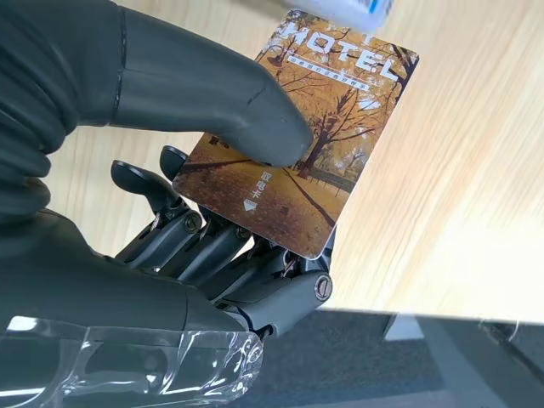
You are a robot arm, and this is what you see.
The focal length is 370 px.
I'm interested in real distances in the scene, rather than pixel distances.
The distance from pixel (534, 331) to pixel (295, 179) is 229.6cm.
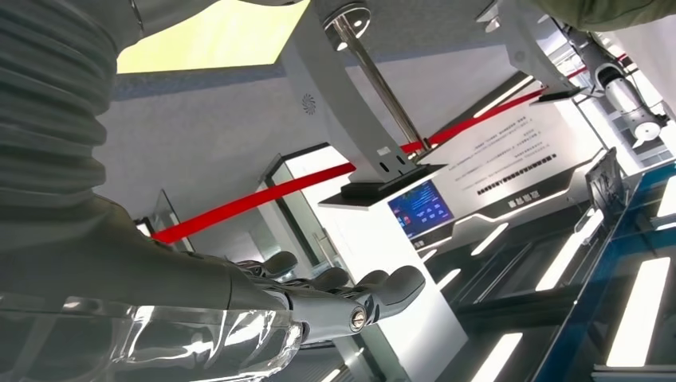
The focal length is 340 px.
The distance from pixel (632, 250) to pixel (602, 286) is 77.0cm.
